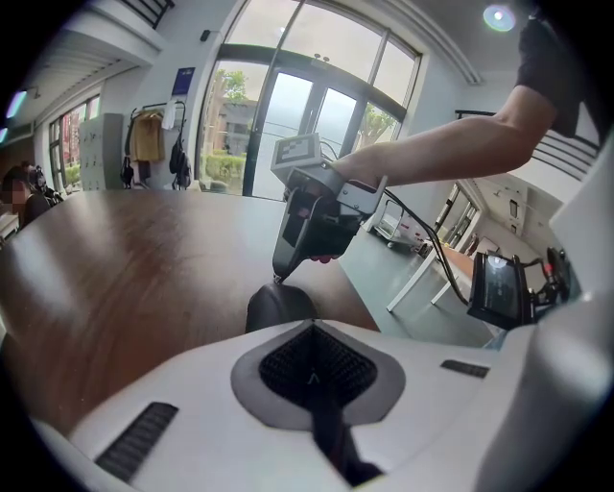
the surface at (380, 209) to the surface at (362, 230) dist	0.58 metres.
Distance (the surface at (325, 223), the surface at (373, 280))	1.64 metres.
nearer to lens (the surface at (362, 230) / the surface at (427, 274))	The surface at (427, 274).
